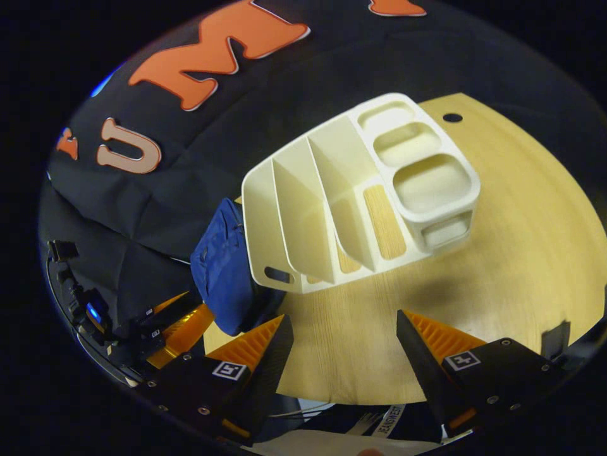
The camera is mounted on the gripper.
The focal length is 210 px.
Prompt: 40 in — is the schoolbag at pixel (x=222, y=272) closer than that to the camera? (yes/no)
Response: Yes.

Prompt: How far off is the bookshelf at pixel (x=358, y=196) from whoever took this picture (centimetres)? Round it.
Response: 41

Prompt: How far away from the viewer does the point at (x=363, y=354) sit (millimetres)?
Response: 268

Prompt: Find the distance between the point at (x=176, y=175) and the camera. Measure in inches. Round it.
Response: 22

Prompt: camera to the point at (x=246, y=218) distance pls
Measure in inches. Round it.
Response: 15

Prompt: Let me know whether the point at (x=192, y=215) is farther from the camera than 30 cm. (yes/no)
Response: Yes.

